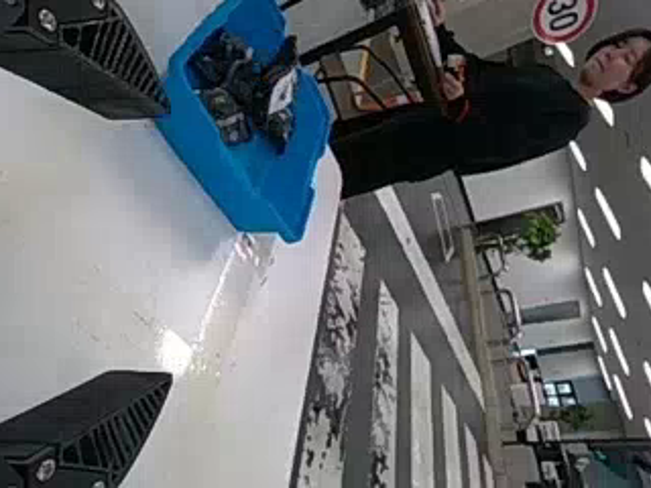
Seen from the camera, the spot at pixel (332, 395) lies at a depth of 2.31m.
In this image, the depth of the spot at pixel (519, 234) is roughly 8.41m.
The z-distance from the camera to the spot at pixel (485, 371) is 6.87m.
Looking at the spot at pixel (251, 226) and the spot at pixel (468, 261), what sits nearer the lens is the spot at pixel (251, 226).
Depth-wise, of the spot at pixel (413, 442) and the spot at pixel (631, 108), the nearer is the spot at pixel (413, 442).
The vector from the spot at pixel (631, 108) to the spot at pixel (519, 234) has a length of 3.63m.
